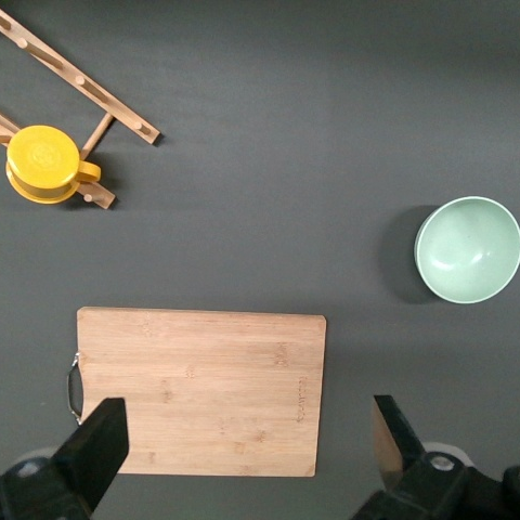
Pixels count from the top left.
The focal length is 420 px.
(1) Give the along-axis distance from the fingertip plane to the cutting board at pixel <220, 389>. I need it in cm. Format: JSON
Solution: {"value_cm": 40.2}
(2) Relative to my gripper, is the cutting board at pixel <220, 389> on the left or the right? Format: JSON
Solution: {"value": "left"}
